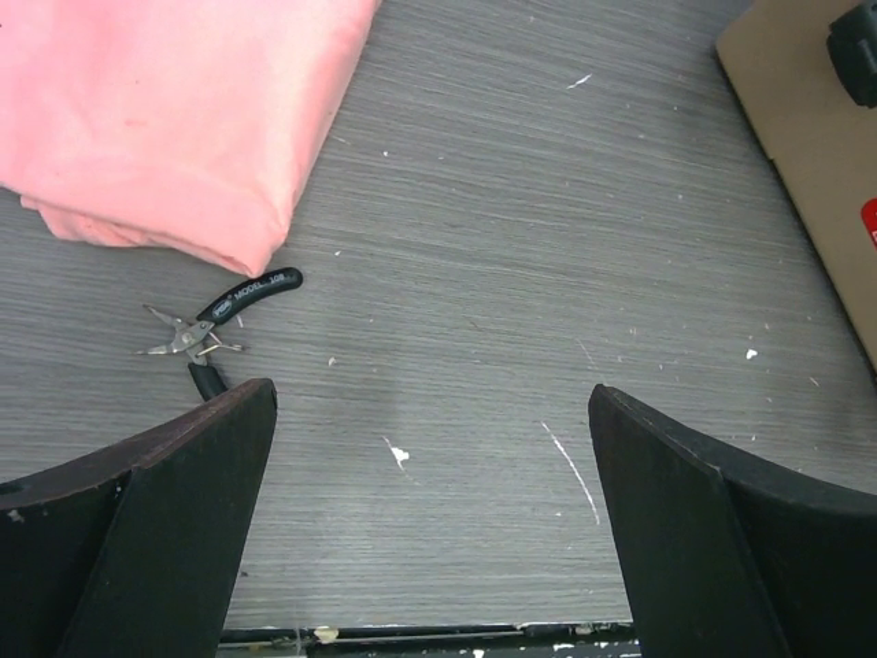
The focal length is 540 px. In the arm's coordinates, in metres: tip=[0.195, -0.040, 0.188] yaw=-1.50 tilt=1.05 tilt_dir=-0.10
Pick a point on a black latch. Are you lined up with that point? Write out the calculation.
Black latch: pixel (854, 30)
Going straight down, the gripper lands at: (349, 399)
Offset right in the picture ~ 0.228 m
Offset up in the picture ~ 0.184 m
Picture right, in the arm's axes = (cos(yaw), sin(yaw)) = (cos(-1.50), sin(-1.50)) = (0.071, -0.997)
Picture up, in the arm's axes = (-sin(yaw), cos(yaw)) = (0.997, 0.071)
Move = offset right * picture right + offset up * picture up = 0.228 * (0.071, -0.997) + 0.184 * (0.997, 0.071) = (0.200, -0.214) m
Target = tip + move = (0.195, -0.040) + (0.200, -0.214) = (0.395, -0.254) m
Distance to move = sqrt(0.200**2 + (-0.214)**2) = 0.293 m
Lined up (within 0.02 m)? 0.293 >= 0.02, so no
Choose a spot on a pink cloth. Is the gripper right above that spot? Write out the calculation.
Pink cloth: pixel (166, 122)
Going straight down, the gripper lands at: (349, 399)
Offset right in the picture ~ -0.103 m
Offset up in the picture ~ 0.140 m
Picture right, in the arm's axes = (cos(yaw), sin(yaw)) = (cos(-1.50), sin(-1.50)) = (0.071, -0.997)
Picture up, in the arm's axes = (-sin(yaw), cos(yaw)) = (0.997, 0.071)
Move = offset right * picture right + offset up * picture up = -0.103 * (0.071, -0.997) + 0.140 * (0.997, 0.071) = (0.132, 0.113) m
Target = tip + move = (0.195, -0.040) + (0.132, 0.113) = (0.327, 0.073) m
Distance to move = sqrt(0.132**2 + 0.113**2) = 0.174 m
Lined up (within 0.02 m)? 0.174 >= 0.02, so no
